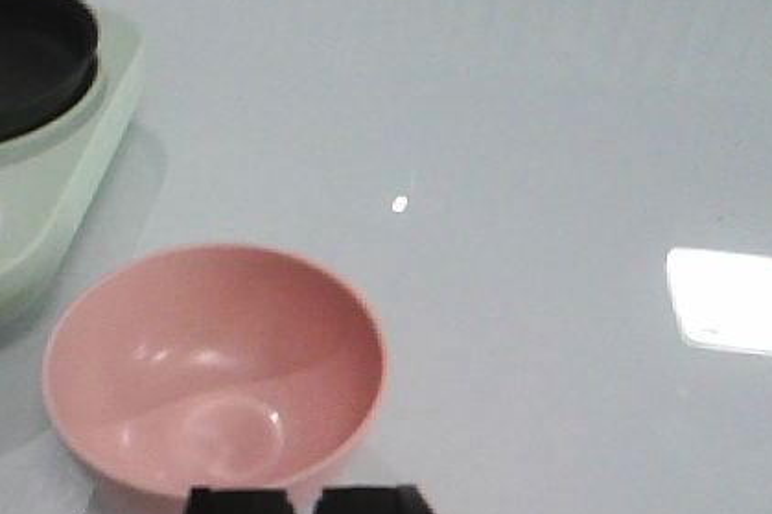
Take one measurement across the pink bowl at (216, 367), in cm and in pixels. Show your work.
True span ~ 13.7 cm
Opposite edges: (43, 383), (384, 354)
Span in the image = sqrt((384 - 43)**2 + (383 - 354)**2) = 342 px
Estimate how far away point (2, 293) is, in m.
0.394
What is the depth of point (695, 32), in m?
0.693
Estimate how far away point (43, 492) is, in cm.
37.7
